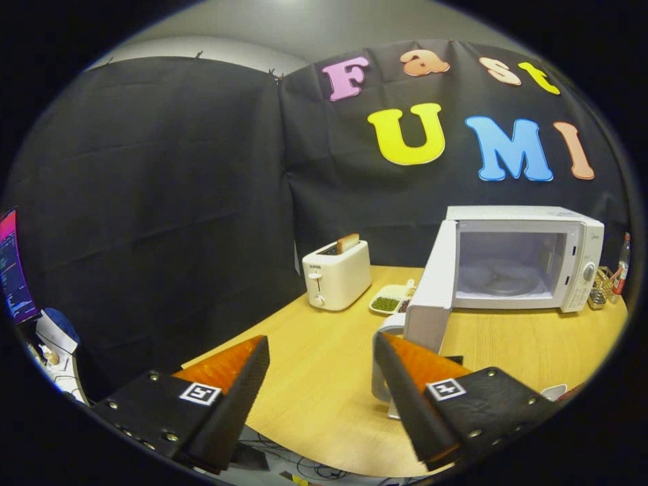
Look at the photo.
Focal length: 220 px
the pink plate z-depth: no pink plate in view
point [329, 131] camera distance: 88.4 cm
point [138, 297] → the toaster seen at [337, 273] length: 64.1 cm
